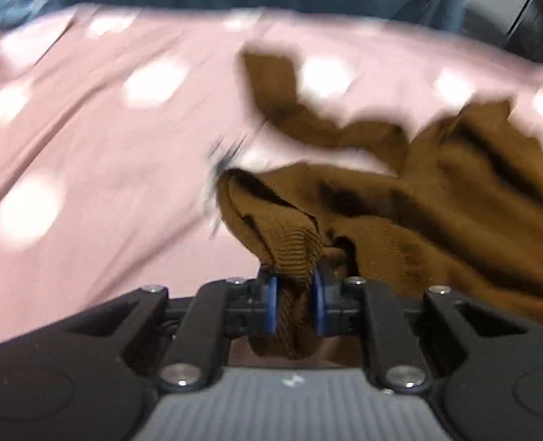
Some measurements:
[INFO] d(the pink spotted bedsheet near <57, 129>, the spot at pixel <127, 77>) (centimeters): 10.7
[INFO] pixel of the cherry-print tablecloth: No cherry-print tablecloth in view.
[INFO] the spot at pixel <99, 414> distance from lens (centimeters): 5.3
